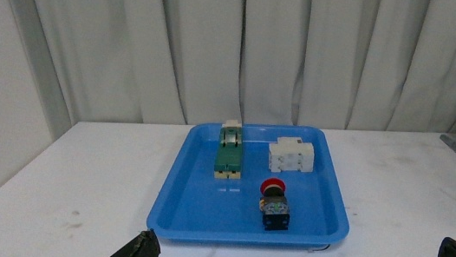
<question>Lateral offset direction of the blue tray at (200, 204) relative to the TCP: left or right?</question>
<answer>left</answer>
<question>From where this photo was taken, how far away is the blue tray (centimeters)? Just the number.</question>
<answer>53.1</answer>
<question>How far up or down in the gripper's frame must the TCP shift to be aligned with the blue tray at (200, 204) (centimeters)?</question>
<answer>down: 25.3</answer>
